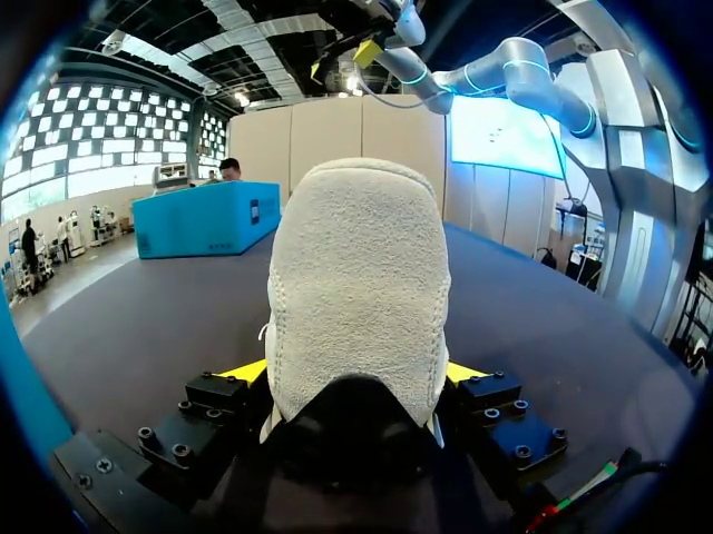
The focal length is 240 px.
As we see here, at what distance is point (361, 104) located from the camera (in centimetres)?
190.1

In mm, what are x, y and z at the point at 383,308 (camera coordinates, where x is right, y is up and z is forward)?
(10, -12, 78)

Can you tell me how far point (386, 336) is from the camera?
77 millimetres

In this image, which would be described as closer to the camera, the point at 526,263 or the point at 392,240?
the point at 392,240

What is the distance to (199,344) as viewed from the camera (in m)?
0.16

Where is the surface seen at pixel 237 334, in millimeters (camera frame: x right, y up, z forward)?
(-103, -55, 185)

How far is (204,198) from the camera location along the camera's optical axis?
36.4 cm

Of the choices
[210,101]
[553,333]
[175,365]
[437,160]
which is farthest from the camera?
[210,101]

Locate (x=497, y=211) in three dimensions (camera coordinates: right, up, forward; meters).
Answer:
(1.542, 0.655, 2.153)

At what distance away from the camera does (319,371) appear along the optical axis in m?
0.08

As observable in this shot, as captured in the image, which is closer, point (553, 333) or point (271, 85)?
point (553, 333)

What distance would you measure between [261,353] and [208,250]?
33.8cm

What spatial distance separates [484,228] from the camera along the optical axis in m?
2.24

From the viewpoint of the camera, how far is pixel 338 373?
7.5 cm

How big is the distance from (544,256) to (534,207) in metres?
0.57

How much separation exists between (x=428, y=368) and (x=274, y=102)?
6.96 meters

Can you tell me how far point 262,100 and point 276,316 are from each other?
709.0cm

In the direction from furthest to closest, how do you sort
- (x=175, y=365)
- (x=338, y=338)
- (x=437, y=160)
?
(x=437, y=160), (x=175, y=365), (x=338, y=338)

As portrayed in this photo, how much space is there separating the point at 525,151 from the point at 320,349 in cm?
214.3

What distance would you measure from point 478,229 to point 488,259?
2.15m

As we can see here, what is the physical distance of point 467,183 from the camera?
6.582 feet

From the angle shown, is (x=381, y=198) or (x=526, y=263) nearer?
(x=381, y=198)

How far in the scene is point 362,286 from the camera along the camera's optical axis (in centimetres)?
7.8
